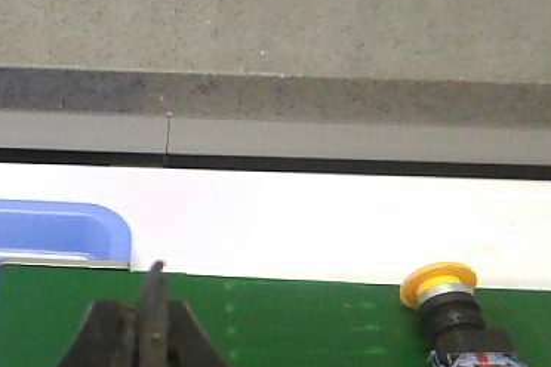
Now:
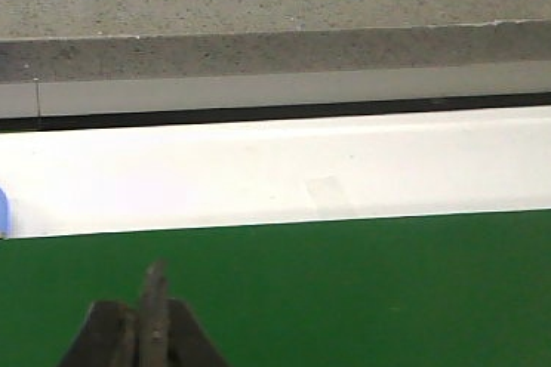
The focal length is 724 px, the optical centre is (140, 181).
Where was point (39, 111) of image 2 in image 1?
[169, 148]
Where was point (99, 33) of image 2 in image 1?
[242, 69]
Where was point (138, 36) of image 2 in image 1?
[282, 75]
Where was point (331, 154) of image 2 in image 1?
[488, 219]
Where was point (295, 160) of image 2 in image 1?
[447, 222]
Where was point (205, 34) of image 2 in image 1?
[355, 77]
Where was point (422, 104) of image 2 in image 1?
out of view
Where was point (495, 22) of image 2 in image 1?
out of view
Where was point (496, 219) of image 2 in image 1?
out of view
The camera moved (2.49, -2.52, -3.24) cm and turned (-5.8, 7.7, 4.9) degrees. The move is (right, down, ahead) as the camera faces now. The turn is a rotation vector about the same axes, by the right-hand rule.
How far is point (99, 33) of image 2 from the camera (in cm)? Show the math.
Match in image 1: (242, 69)
Lens distortion: small
With the camera's turn undone = (242, 69) rotated by (5.8, -7.7, -4.9) degrees = (132, -10)
Parallax in y = -10 − 33 = -43 px
Pixels from centre = -10 − 181 = -191 px
Depth = (focal length × move down − pixels from centre × move ahead) ÷ parallax = (724 × (-2.52) − (-191) × (-3.24)) ÷ (-43) = (-1824.48 − 618.84) ÷ (-43) = -2443.32 ÷ (-43) = 56.8 cm
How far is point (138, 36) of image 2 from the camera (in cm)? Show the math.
Match in image 1: (282, 75)
Lens distortion: small
With the camera's turn undone = (282, 75) rotated by (5.8, -7.7, -4.9) degrees = (172, -7)
Parallax in y = -7 − 36 = -43 px
Pixels from centre = -7 − 181 = -188 px
Depth = (focal length × move down − pixels from centre × move ahead) ÷ parallax = (724 × (-2.52) − (-188) × (-3.24)) ÷ (-43) = (-1824.48 − 609.12) ÷ (-43) = -2433.6 ÷ (-43) = 56.6 cm
